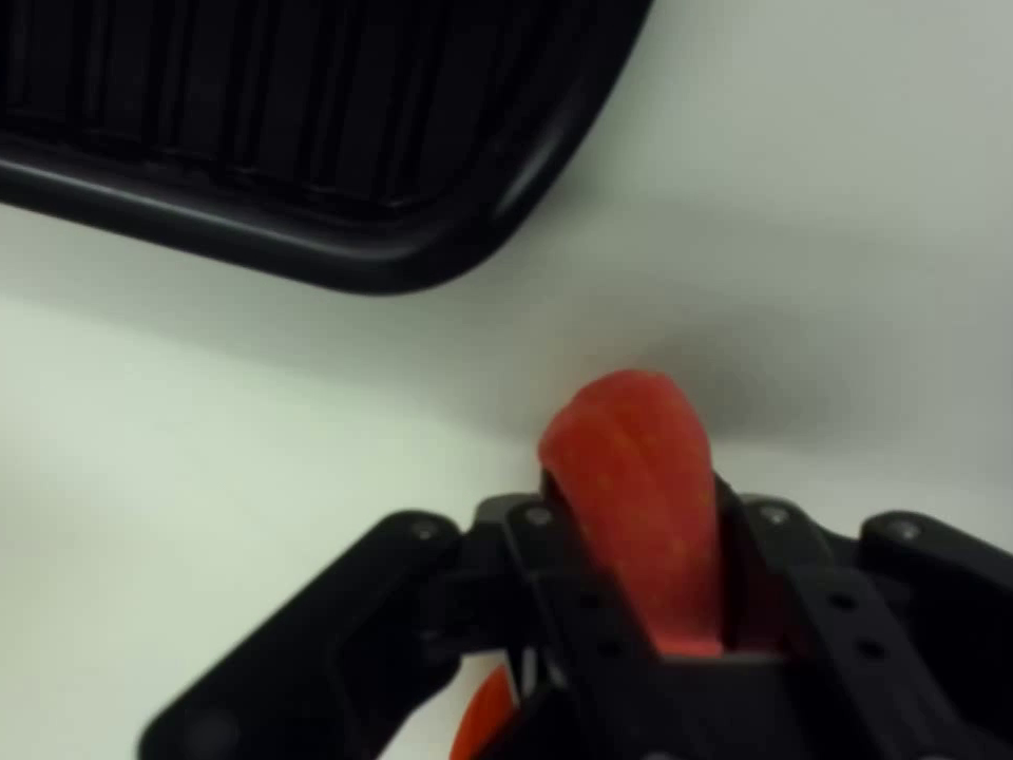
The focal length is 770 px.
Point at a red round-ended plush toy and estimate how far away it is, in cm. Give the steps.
Position in the image: (630, 437)
Edge pixels: (588, 384), (723, 629)
Apparent size = √((723 − 588)² + (629 − 384)²) = 280 px
Actual size ≈ 5.4 cm
Depth = focal length × actual size / apparent size = 770 × 5.4 / 280 = 14.8 cm
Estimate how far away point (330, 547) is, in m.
0.198
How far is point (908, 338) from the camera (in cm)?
16.9
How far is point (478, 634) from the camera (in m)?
0.122
